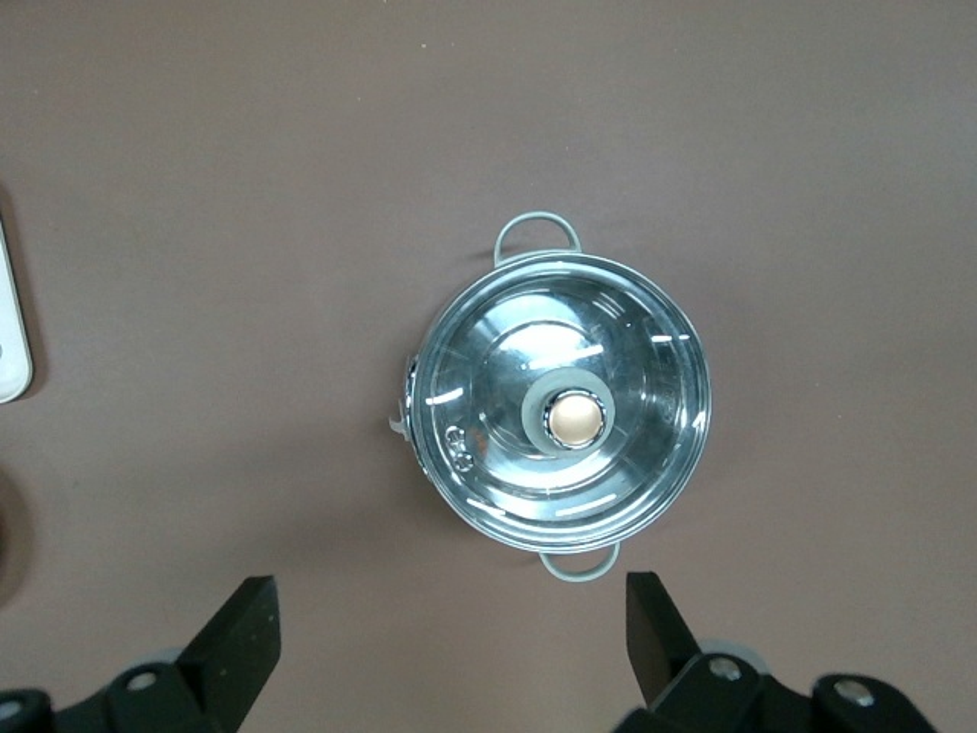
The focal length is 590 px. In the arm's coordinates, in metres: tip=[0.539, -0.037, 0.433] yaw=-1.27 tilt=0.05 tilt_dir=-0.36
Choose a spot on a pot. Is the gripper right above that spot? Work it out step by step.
Pot: pixel (554, 405)
Going straight down, the gripper lands at: (463, 404)
Offset right in the image ≈ 0.066 m
Offset up in the image ≈ 0.014 m
Image right, in the arm's axes = (cos(yaw), sin(yaw)) = (cos(-1.27), sin(-1.27)) = (0.296, -0.955)
Image up, in the arm's axes = (-sin(yaw), cos(yaw)) = (0.955, 0.296)
Move = offset right × image right + offset up × image up = 0.066 × (0.296, -0.955) + 0.014 × (0.955, 0.296) = (0.033, -0.059) m
Target = tip + move = (0.539, -0.037) + (0.033, -0.059) = (0.572, -0.096) m
Length of the move = √(0.033² + (-0.059)²) = 0.068 m
Lined up (within 0.02 m)? 0.068 ≥ 0.02, so no
